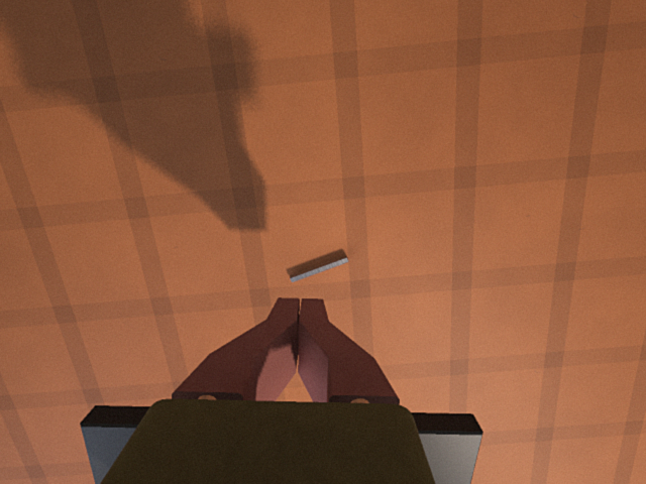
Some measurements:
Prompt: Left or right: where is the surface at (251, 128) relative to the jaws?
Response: left

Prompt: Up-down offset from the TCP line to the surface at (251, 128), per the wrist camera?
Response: 8.0 cm up

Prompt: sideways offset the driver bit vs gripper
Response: 0.8 cm to the right

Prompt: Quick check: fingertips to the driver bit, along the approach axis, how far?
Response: 3.8 cm

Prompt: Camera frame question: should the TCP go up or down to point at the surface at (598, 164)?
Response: up

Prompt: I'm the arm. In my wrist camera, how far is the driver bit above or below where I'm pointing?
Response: 0.9 cm up

